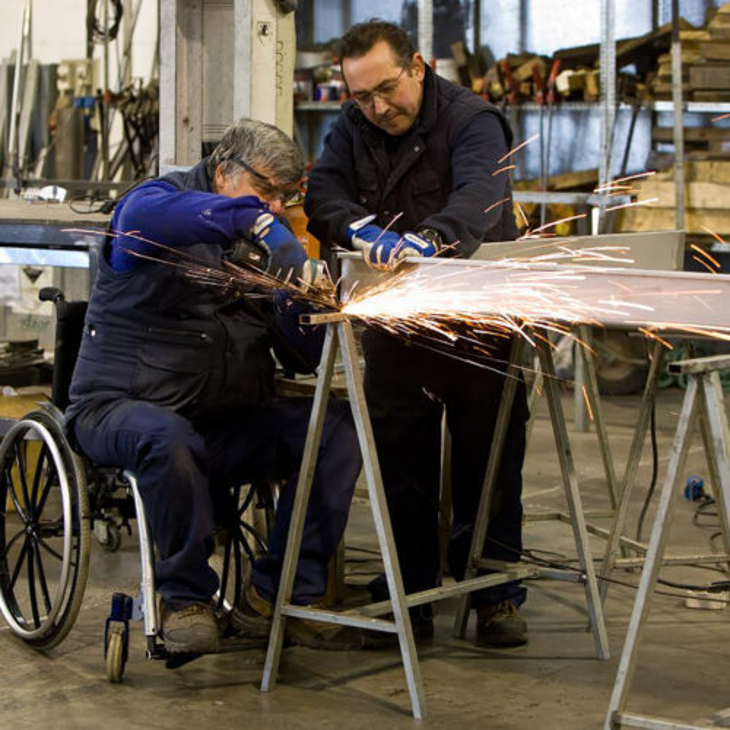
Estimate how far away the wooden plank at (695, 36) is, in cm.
1303.3
